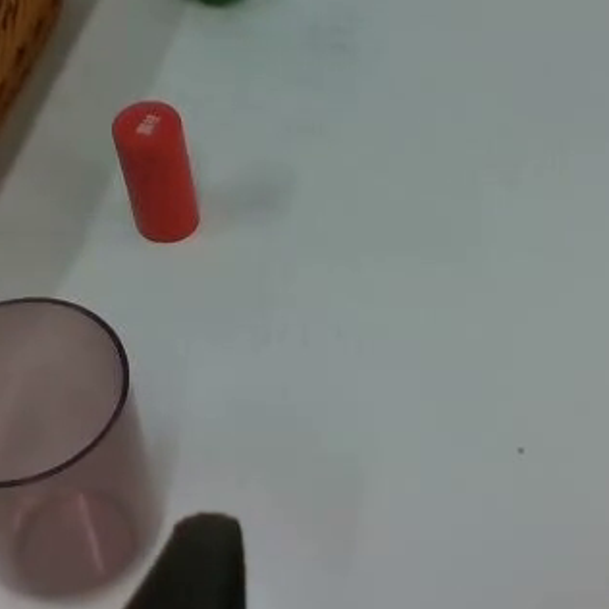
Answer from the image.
> Were the red cylinder at (149, 135) exchanged with an item placed at the very middle of the picture, in which direction, left or right, would the red cylinder at (149, 135) be carried?
right
> Sliding the red cylinder at (149, 135) straight sideways out of the frame, which way is the shorter trip, left or right?
left
